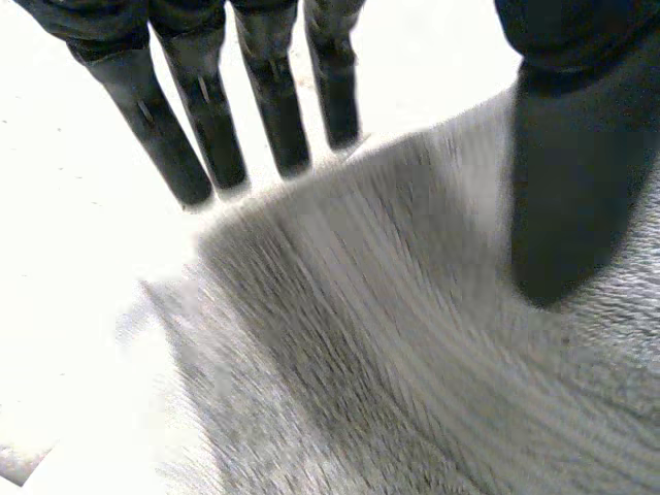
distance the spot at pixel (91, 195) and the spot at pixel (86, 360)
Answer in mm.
197
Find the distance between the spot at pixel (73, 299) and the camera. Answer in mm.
470
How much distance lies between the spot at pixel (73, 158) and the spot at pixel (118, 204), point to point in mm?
67
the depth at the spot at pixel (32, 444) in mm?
472
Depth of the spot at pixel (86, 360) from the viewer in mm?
482
